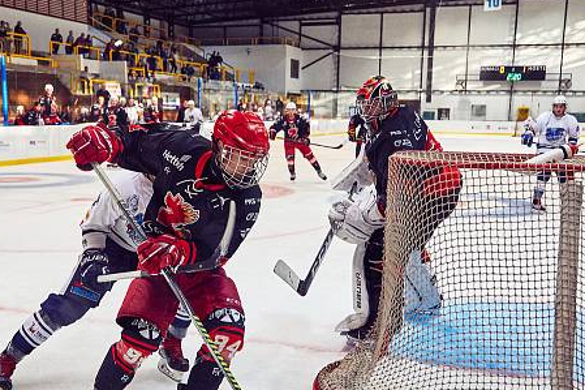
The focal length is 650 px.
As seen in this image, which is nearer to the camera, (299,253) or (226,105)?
(299,253)

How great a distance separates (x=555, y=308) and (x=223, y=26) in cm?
3532

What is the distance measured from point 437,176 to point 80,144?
1444mm

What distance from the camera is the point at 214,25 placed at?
119ft

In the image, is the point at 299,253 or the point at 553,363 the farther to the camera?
the point at 299,253

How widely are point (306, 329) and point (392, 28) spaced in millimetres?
30616

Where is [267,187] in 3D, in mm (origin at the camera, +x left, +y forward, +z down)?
(377, 9735, -109)

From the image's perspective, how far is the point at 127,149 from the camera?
7.26 feet

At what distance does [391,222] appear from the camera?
2.67m

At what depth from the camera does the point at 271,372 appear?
9.19 feet

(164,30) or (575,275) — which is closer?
(575,275)

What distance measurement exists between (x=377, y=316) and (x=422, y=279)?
41 cm

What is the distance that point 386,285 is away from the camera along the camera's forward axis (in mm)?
2675

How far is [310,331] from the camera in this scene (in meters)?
3.38

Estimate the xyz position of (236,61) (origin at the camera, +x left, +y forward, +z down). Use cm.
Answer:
(290, 3374, -678)

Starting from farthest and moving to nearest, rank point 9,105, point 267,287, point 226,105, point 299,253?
point 226,105
point 9,105
point 299,253
point 267,287

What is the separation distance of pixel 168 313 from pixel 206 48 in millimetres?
34047

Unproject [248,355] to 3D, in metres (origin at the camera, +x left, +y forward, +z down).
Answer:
(0.21, 3.00, 0.75)

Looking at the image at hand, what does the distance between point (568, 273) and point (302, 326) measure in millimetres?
1562

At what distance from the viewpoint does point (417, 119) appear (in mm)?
3281

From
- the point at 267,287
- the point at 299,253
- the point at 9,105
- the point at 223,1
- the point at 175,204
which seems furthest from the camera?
the point at 223,1

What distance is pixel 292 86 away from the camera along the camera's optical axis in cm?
3311

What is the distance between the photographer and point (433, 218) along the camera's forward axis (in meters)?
2.93
